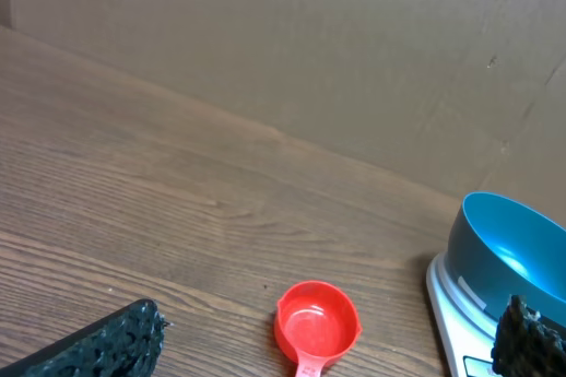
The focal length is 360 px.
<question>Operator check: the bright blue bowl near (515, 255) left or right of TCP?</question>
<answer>right</answer>
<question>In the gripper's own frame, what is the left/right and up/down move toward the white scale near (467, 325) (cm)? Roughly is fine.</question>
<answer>right: 13 cm and down: 19 cm</answer>
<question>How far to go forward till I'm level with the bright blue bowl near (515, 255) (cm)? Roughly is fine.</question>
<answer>28 cm</answer>
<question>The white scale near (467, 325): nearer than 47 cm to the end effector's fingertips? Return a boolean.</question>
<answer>true</answer>
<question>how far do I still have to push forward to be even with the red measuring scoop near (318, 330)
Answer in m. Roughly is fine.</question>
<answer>0.13 m</answer>
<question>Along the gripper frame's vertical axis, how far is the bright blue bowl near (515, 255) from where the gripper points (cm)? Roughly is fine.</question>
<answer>down: 18 cm</answer>
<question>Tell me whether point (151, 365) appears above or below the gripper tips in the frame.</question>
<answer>below</answer>
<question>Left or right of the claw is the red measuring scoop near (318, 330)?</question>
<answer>left</answer>
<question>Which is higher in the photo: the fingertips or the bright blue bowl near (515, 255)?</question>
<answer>the bright blue bowl near (515, 255)</answer>
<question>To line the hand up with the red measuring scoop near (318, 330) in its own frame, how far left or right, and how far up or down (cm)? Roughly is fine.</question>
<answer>left: 1 cm and down: 14 cm</answer>
